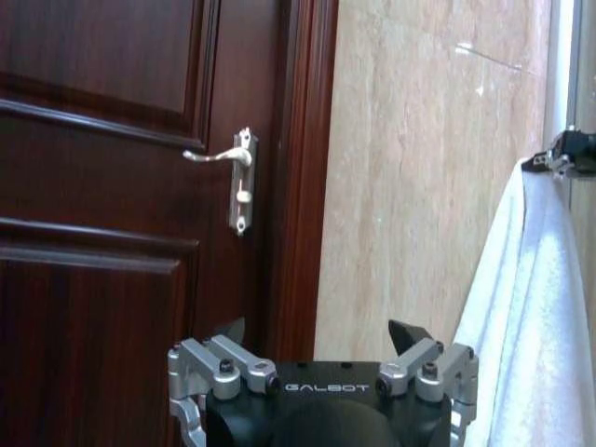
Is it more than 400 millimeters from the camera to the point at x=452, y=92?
yes

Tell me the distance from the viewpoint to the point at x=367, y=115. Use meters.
approximately 0.525 meters

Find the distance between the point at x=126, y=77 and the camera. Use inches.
approximately 19.6 inches

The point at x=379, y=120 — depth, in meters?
approximately 0.532 meters

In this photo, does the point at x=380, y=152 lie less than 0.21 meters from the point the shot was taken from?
no

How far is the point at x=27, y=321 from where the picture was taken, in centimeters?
approximately 45.9 centimeters

